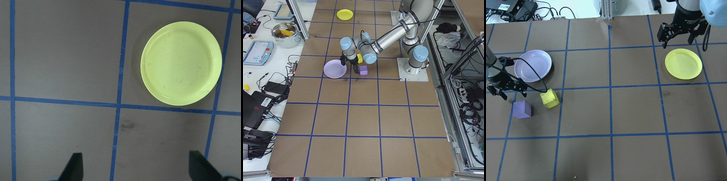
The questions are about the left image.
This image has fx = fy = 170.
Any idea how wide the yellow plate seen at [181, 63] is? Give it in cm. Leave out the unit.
18.4
